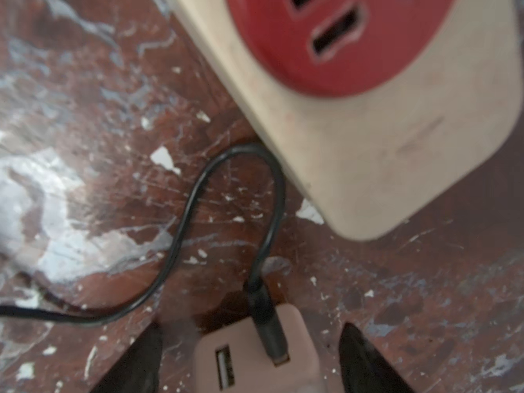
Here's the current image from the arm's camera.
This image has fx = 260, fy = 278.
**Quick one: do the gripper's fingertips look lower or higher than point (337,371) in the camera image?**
higher

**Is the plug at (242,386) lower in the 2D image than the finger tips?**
yes

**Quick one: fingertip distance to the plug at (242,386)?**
1.7cm

